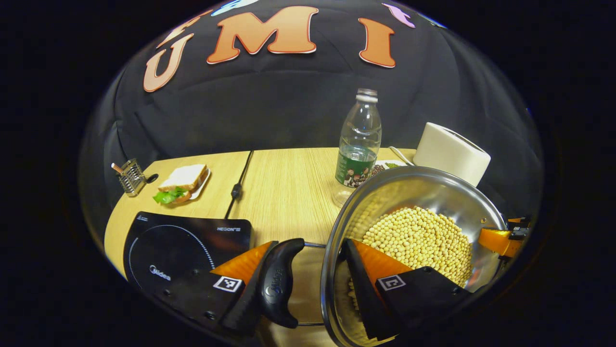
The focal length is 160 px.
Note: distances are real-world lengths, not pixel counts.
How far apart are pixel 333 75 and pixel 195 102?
1.559 feet

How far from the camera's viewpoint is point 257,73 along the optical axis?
358 millimetres

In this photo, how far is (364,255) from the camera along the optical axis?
10.4 cm

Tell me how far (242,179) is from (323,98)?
0.35 m

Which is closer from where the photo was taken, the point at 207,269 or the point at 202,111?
the point at 207,269

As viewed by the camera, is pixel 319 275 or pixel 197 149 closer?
pixel 319 275

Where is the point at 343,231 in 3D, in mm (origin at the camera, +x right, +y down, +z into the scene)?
(31, 55, 122)

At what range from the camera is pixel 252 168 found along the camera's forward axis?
388 mm

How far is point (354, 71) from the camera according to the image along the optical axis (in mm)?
351

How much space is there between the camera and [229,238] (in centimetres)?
16.0

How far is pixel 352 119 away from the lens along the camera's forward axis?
189mm

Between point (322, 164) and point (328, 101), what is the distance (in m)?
0.23

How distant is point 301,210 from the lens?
26.8 cm

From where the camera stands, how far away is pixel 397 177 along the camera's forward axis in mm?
172

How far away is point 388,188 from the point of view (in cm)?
17.4

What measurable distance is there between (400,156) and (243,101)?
54.9cm

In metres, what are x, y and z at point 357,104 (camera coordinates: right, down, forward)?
(0.068, -0.108, 0.179)

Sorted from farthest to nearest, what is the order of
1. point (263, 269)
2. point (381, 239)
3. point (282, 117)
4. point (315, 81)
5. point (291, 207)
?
point (282, 117) → point (315, 81) → point (291, 207) → point (381, 239) → point (263, 269)

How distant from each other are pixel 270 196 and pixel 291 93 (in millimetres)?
339

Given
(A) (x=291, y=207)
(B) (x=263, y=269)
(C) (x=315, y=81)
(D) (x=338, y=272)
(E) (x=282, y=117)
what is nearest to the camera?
(B) (x=263, y=269)

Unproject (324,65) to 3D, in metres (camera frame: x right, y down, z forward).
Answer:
(0.049, -0.360, 0.336)

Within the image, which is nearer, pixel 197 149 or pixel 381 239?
pixel 381 239

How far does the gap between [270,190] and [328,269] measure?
0.810ft
